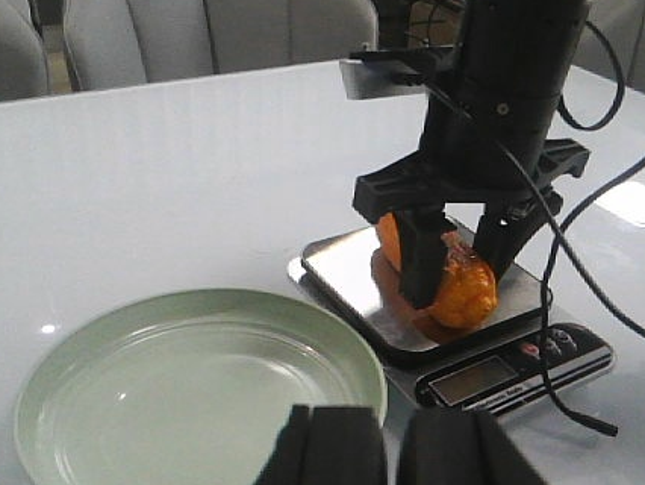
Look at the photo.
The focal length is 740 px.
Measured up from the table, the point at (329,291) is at 37 mm.
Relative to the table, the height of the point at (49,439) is 15 mm.
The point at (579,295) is 0 mm above the table.
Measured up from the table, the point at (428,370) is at 26 mm.
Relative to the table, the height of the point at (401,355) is 35 mm.
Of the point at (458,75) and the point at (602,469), the point at (602,469) is lower.
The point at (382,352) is 31 mm above the table.
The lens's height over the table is 318 mm.
